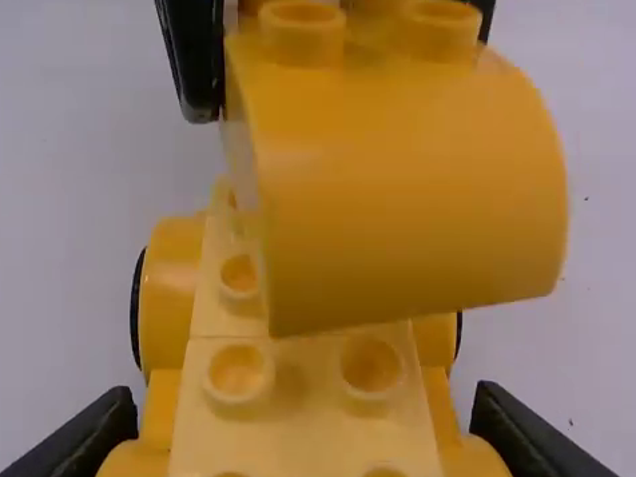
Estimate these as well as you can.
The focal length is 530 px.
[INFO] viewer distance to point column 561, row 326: 13 cm
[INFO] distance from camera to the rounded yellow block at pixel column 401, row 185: 5 cm
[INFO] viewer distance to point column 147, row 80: 19 cm
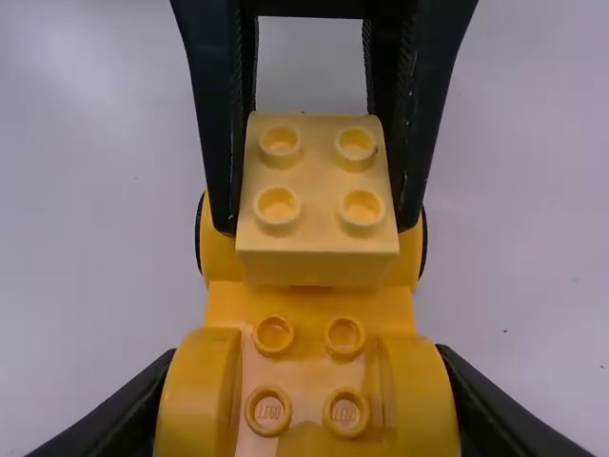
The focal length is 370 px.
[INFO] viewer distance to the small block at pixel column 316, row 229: 8 cm
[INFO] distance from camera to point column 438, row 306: 12 cm
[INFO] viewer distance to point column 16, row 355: 11 cm
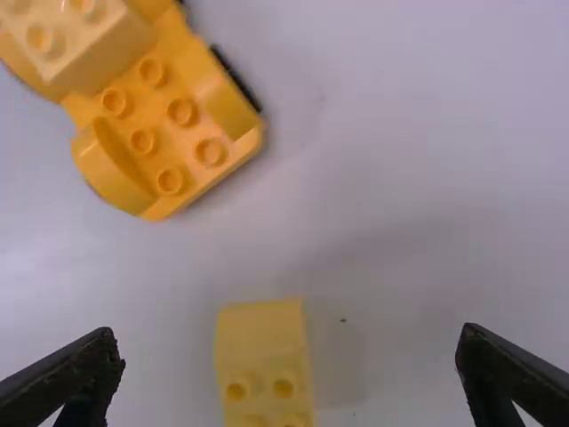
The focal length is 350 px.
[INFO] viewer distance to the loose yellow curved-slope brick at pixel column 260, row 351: 12 cm
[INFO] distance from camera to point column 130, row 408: 15 cm
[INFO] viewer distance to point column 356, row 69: 12 cm
